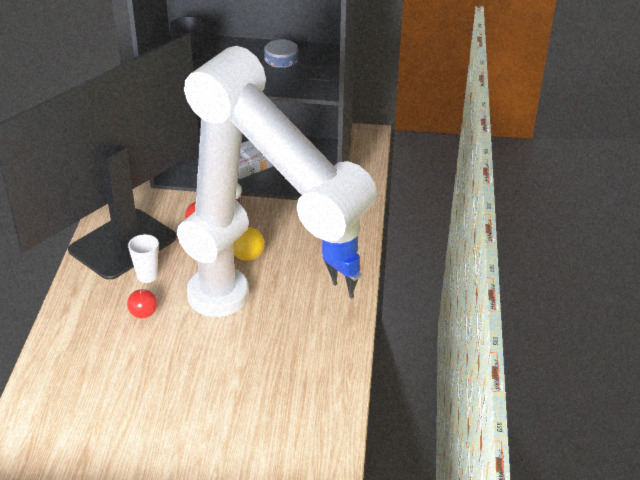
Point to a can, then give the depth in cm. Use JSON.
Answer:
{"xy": [281, 53], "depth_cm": 244.4}

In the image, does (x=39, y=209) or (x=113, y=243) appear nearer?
(x=39, y=209)

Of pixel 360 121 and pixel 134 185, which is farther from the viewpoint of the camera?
pixel 360 121

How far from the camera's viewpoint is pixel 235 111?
1848 millimetres

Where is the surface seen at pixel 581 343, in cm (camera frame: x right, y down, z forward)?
(84.5, 33.4, 325.2)

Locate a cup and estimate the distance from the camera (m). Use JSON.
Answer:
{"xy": [145, 257], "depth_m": 2.247}

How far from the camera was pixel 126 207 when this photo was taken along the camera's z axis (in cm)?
231.5

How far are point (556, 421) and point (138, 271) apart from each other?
140.9 centimetres

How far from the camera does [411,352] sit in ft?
10.546

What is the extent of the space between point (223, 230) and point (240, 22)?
69.8 centimetres

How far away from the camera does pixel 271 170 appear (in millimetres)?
2626

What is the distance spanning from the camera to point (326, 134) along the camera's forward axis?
273.4cm

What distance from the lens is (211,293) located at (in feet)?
7.265

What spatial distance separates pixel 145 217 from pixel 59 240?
4.131 ft

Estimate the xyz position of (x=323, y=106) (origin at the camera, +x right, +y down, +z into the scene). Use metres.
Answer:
(0.009, -0.355, 2.678)

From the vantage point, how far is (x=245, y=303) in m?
2.248

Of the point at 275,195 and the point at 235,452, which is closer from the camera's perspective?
the point at 235,452

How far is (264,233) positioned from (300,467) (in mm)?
703

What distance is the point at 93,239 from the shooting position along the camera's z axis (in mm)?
2407
